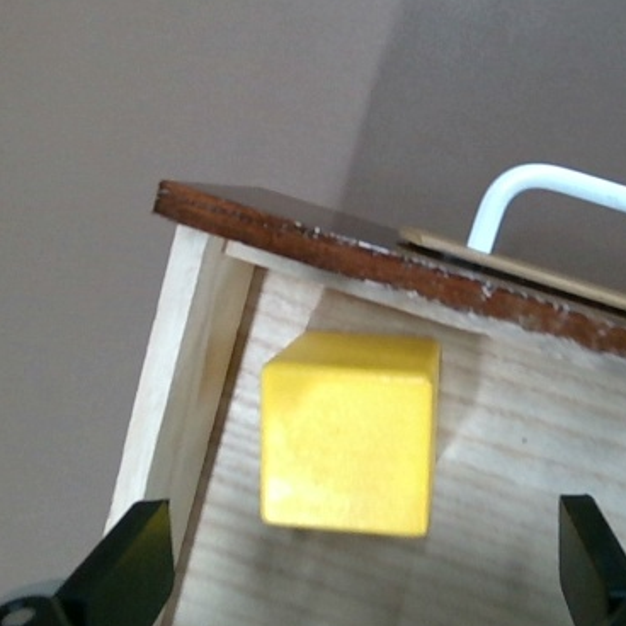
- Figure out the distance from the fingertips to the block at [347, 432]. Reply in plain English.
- My estimate: 0.030 meters.
